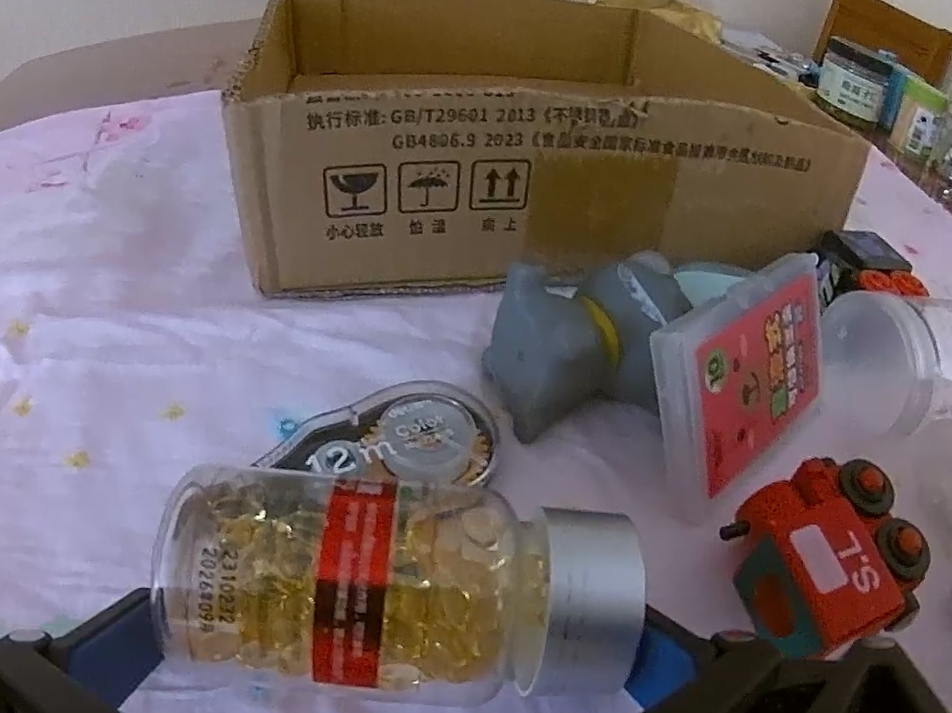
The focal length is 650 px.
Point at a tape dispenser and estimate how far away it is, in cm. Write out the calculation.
Position in the image: (409, 437)
Edge pixels: (295, 428), (498, 435)
Span in the image = √((498 - 295)² + (435 - 428)²) = 203 px
Actual span ≈ 5.7 cm
Depth = focal length · actual span / span in the image = 650 · 5.7 / 203 = 18.3 cm
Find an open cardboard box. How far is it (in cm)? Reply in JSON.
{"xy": [522, 186], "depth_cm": 20.5}
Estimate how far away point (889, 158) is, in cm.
40.7
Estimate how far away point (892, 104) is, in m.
0.433
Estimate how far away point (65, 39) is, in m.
1.060
